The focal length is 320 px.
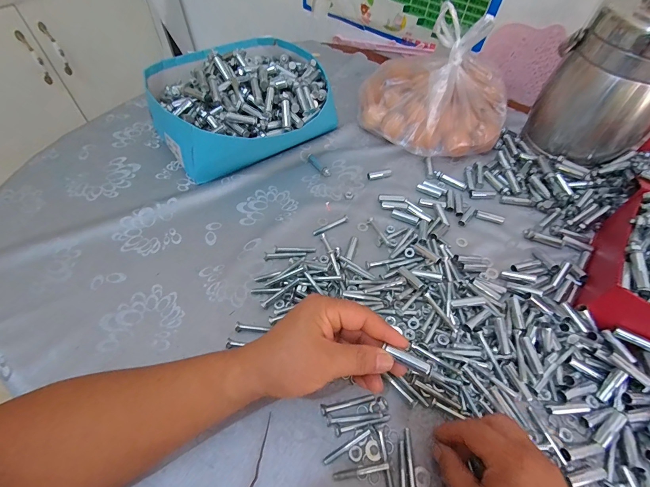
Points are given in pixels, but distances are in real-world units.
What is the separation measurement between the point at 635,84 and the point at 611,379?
1.318 ft

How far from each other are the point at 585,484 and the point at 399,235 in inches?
12.18

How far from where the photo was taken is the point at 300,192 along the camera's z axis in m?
0.497

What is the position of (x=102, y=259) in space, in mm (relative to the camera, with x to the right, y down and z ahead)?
(-287, 20, 409)

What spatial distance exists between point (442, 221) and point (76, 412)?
1.477 ft

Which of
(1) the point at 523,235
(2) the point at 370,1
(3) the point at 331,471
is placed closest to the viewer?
(3) the point at 331,471

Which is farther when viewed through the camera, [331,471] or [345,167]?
[345,167]

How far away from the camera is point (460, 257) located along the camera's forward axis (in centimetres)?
41.3

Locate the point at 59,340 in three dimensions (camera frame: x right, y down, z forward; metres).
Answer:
(-0.289, 0.106, 0.345)

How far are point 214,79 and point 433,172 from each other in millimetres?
374

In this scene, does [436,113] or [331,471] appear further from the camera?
[436,113]

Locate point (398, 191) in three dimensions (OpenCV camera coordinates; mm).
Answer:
(118, -84, 508)

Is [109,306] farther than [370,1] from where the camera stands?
No

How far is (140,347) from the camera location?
0.346 metres

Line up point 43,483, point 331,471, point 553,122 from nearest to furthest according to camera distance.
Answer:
point 43,483 < point 331,471 < point 553,122

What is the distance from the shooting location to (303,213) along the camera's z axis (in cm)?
47.0

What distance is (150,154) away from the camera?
0.531 meters

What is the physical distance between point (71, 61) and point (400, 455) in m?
1.319

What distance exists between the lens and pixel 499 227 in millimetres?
471

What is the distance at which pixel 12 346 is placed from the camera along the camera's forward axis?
0.341 meters

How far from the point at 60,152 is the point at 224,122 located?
302 mm

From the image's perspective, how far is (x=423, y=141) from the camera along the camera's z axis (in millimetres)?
522

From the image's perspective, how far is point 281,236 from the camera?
0.438m
